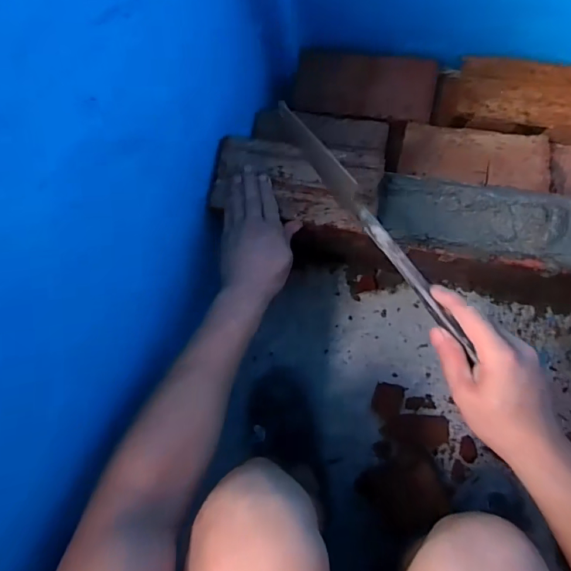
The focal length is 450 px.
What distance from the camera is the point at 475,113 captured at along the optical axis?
69.0 centimetres

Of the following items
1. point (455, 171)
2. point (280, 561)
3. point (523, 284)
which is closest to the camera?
point (280, 561)

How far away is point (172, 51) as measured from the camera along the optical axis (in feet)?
1.45

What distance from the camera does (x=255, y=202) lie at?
1.798 feet

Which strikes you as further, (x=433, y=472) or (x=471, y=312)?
(x=433, y=472)

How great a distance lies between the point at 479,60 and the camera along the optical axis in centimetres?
69.5

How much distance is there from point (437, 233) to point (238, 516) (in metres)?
0.43

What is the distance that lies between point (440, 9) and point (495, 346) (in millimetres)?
598

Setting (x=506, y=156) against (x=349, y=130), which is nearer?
(x=506, y=156)

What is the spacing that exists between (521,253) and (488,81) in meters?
0.30

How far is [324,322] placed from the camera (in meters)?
0.79

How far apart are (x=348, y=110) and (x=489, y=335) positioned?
0.50 metres

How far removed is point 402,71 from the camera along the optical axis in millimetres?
702

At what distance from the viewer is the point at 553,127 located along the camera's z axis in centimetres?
66.9

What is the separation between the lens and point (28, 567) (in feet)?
1.12

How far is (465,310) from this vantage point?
15.18 inches

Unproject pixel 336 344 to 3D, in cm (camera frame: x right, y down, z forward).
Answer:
(8.9, 10.3, 78.6)

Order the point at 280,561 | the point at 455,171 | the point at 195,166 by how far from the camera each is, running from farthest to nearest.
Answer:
the point at 455,171 > the point at 195,166 > the point at 280,561

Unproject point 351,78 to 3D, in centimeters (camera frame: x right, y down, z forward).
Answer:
(10.7, -33.3, 72.8)

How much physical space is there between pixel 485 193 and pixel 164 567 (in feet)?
1.78

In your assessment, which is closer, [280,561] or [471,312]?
[280,561]

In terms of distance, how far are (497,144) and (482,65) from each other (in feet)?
0.42

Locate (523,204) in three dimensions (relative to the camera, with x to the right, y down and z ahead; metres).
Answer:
(0.304, -0.104, 0.575)
